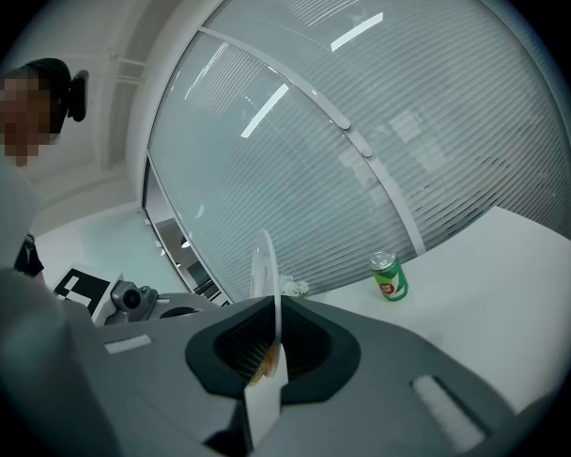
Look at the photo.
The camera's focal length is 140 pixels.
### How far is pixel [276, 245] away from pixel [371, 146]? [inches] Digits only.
19.1

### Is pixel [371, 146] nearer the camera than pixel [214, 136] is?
Yes.

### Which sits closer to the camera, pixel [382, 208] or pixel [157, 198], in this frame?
pixel [382, 208]

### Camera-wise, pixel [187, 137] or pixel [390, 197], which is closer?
pixel [390, 197]

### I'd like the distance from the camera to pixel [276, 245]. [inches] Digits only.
23.2

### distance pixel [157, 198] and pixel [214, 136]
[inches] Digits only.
67.7

